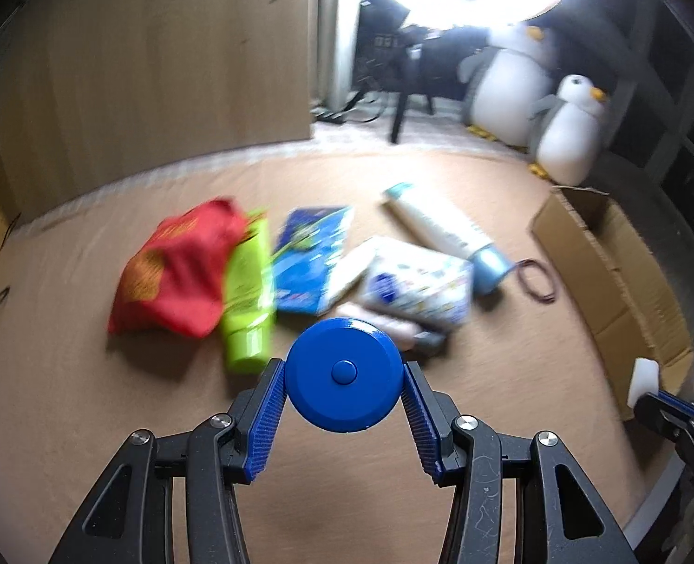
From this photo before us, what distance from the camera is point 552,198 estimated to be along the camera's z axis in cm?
23.6

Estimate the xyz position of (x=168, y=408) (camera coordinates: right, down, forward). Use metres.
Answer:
(-0.122, 0.085, 0.154)

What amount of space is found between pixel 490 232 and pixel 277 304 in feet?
0.744

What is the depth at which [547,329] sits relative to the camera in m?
0.211

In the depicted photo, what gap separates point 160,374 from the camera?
16.7 centimetres

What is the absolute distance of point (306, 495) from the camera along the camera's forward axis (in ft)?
0.441

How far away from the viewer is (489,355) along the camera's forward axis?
0.195m

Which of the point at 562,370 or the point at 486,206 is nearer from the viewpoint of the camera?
the point at 562,370

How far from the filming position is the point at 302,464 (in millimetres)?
146

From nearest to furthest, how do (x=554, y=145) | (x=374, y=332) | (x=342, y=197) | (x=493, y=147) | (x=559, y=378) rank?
1. (x=374, y=332)
2. (x=559, y=378)
3. (x=342, y=197)
4. (x=554, y=145)
5. (x=493, y=147)

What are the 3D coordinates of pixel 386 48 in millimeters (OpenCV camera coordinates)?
(61, -359, 328)

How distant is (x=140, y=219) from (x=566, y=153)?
23.30 inches

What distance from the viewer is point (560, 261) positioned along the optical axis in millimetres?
242

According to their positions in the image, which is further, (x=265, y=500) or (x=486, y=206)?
(x=486, y=206)

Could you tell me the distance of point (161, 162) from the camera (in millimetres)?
313

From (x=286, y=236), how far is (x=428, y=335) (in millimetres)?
140

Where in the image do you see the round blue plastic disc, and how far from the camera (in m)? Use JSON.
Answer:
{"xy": [344, 373], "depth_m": 0.102}

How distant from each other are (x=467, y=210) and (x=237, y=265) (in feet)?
0.790
